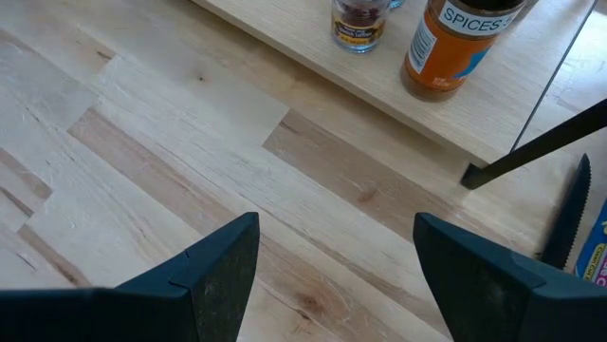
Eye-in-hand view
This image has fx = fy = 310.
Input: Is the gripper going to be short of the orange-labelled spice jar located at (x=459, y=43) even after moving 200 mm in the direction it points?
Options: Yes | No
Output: No
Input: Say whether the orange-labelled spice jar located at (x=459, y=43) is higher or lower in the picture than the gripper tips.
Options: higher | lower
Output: higher
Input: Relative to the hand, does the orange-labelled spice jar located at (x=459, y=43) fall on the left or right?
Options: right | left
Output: right
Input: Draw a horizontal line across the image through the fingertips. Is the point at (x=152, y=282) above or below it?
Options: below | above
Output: below
